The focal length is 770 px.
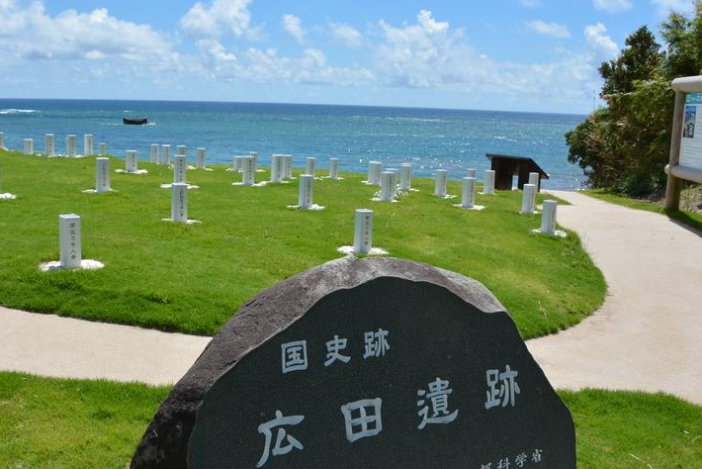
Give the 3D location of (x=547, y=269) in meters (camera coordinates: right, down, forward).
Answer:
(3.11, 0.56, 12.56)

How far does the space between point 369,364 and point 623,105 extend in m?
28.7

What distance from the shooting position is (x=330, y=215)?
15353 mm

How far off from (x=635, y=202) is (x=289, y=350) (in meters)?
21.3

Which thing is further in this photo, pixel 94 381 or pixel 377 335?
pixel 94 381

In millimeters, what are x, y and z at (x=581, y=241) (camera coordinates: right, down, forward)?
(4581, 154, 15778)

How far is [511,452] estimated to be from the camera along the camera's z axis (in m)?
4.56

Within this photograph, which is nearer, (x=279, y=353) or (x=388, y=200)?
(x=279, y=353)

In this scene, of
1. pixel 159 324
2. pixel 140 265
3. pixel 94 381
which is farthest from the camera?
pixel 140 265

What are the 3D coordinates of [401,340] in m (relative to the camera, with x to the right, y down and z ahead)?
(0.27, 0.56, 4.11)

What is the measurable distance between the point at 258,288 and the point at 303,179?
6916 mm

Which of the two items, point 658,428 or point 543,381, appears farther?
point 658,428

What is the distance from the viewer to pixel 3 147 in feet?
91.9

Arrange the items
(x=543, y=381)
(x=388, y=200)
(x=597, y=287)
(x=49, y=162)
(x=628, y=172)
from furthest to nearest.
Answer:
(x=628, y=172), (x=49, y=162), (x=388, y=200), (x=597, y=287), (x=543, y=381)

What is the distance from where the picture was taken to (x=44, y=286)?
9199 mm

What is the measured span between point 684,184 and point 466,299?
2271 cm

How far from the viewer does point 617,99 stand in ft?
99.5

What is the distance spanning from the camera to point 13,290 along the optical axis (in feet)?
29.8

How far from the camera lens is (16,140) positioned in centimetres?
6633

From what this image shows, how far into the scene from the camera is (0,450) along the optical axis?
5491 millimetres

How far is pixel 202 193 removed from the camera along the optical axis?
682 inches

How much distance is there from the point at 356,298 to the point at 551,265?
9577 mm

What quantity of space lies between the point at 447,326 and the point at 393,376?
18.2 inches
